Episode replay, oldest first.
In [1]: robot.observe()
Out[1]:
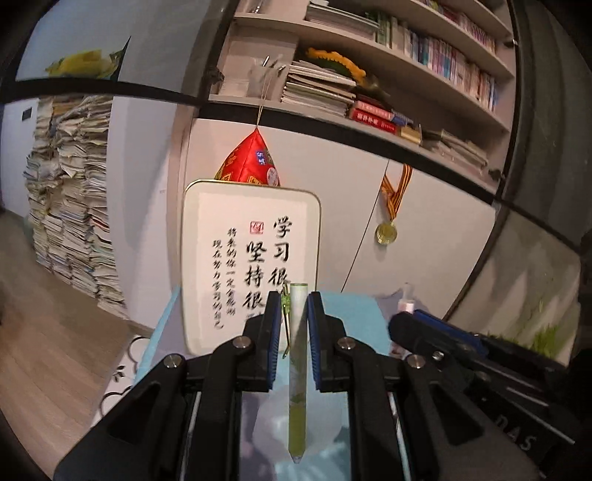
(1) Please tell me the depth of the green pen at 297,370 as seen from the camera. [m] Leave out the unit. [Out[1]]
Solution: 0.110
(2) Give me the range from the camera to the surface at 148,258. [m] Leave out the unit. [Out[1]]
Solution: 0.566
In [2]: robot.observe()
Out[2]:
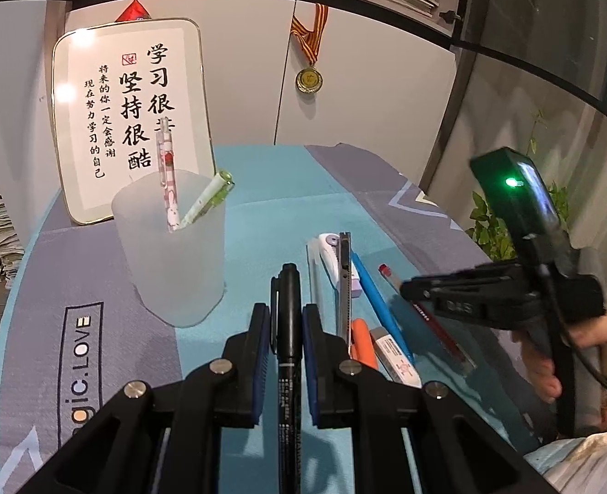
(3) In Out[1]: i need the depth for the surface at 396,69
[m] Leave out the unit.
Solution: 0.502
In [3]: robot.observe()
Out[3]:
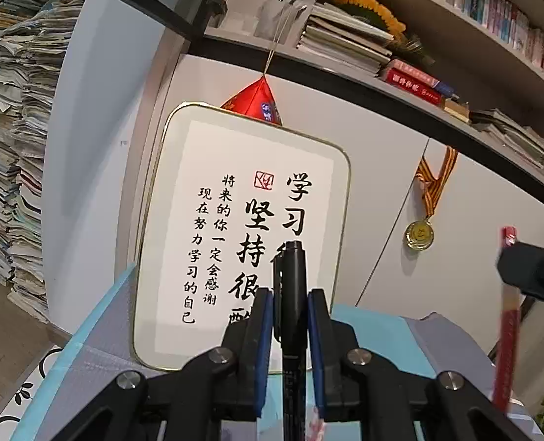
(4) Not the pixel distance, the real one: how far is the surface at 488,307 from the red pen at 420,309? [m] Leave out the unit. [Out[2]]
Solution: 0.123
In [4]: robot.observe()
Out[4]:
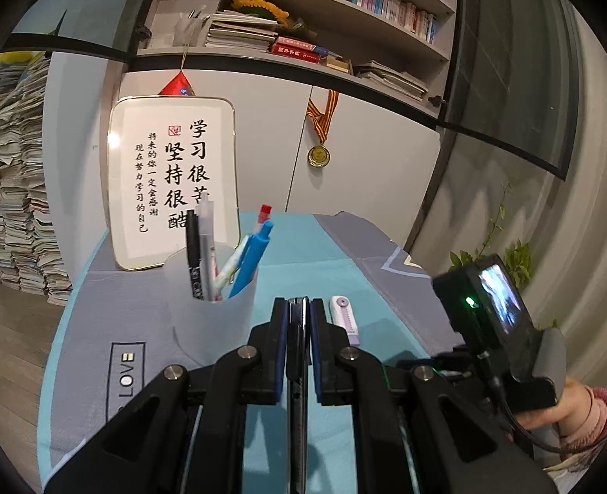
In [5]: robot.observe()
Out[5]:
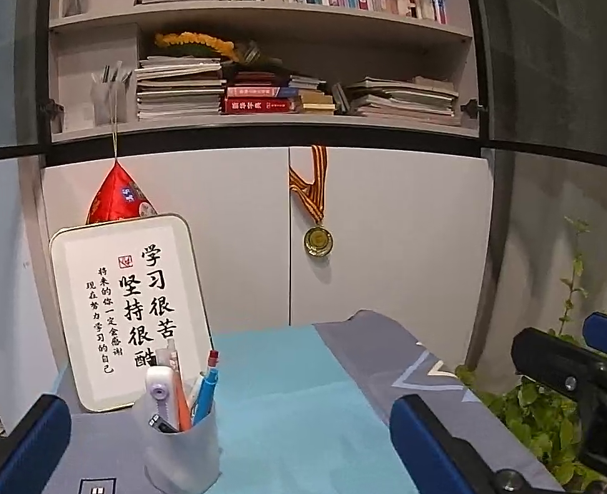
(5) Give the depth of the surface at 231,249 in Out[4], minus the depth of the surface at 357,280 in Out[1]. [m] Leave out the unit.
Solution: -0.492
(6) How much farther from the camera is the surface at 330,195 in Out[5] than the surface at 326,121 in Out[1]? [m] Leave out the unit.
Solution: 0.295
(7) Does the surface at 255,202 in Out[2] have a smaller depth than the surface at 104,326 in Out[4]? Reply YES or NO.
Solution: NO
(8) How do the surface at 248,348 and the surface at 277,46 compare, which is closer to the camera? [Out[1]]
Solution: surface at 248,348
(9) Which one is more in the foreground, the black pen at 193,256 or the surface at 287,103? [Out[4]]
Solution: black pen at 193,256
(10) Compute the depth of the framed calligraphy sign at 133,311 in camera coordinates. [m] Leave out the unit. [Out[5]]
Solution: 0.443
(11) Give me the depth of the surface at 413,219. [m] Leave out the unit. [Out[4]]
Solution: 0.892
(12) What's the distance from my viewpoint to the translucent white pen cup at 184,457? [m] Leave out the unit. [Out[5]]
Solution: 0.277
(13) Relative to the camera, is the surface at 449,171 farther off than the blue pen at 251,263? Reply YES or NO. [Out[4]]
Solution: YES
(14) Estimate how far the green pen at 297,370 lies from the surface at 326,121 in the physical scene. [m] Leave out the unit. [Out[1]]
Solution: 0.544
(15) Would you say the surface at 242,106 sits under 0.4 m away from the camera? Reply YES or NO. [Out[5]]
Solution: NO
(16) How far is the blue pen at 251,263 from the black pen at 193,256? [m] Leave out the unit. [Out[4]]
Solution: 0.058
